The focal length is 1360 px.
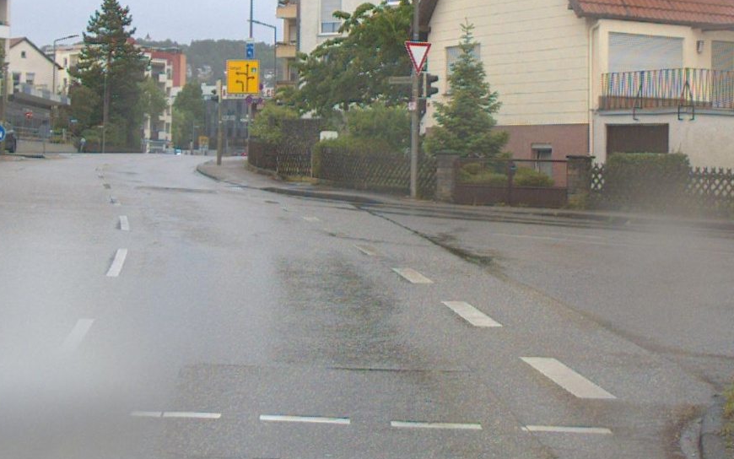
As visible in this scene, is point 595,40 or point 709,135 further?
point 595,40

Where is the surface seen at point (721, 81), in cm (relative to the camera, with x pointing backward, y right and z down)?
(-3502, 912, -363)

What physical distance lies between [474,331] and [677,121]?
2076 cm

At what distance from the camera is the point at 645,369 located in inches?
370

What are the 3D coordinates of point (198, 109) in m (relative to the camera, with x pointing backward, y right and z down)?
(-62.29, -7.72, -5.25)

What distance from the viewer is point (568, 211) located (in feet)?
90.5

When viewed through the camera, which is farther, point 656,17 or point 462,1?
point 462,1

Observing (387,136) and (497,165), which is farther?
(387,136)

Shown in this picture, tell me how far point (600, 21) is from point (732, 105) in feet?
15.7

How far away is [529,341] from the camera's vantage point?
34.1 feet

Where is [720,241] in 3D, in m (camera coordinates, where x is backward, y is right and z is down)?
(-20.53, 5.29, 0.17)

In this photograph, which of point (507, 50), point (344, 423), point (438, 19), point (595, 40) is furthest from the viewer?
point (438, 19)

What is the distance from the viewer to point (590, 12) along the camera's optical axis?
3260 cm

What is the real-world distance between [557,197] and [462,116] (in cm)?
377

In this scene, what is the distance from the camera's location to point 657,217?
26.3m

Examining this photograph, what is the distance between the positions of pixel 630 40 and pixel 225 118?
31779mm

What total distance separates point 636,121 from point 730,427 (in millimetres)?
25453

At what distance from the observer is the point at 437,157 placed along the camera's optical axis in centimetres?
3366

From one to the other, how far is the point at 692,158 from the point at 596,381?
22.4 m

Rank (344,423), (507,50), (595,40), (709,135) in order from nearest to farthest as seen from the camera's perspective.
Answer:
(344,423), (709,135), (595,40), (507,50)

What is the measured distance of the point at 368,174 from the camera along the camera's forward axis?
33930 millimetres

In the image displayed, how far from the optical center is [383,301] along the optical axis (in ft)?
41.0

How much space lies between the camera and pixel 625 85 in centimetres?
3334
